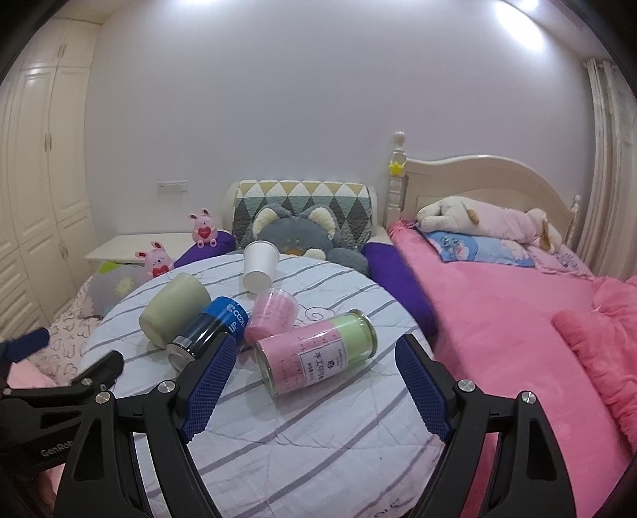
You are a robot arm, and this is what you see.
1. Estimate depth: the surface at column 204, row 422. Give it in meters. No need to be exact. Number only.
0.07
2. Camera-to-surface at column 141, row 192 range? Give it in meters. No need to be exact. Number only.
1.25
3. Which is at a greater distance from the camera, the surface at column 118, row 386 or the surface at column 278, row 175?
surface at column 278, row 175
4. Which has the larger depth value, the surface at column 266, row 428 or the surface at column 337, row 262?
surface at column 337, row 262
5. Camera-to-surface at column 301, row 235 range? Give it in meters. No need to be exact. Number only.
0.98
